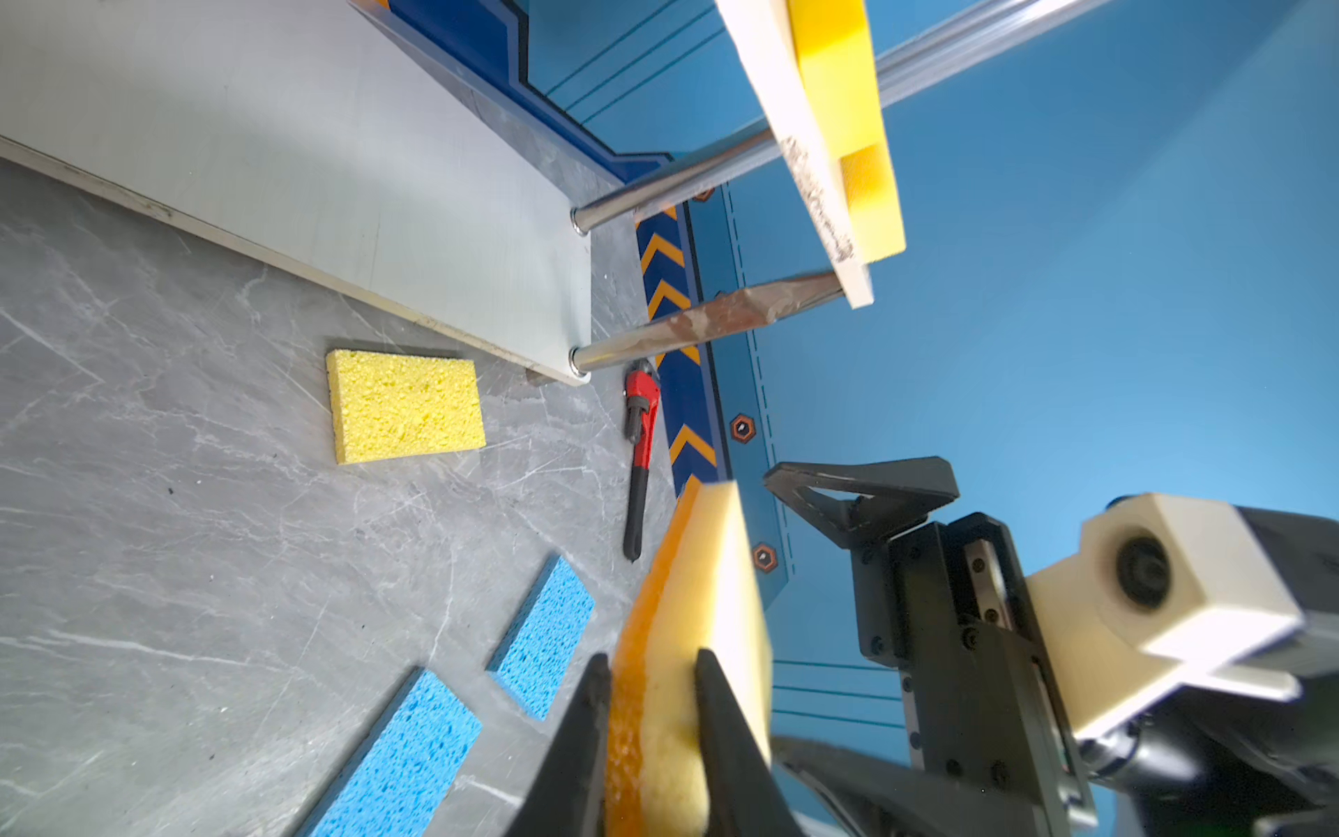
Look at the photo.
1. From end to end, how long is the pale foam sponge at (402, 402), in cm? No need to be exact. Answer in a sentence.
The overall length of the pale foam sponge at (402, 402) works out to 12 cm.
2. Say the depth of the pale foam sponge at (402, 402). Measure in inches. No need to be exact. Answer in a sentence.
The pale foam sponge at (402, 402) has a depth from the camera of 15 in.
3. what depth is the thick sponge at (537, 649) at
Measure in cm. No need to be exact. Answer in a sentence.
In this image, the depth of the thick sponge at (537, 649) is roughly 44 cm.
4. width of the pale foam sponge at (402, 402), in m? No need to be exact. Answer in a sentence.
The true width of the pale foam sponge at (402, 402) is 0.08 m.
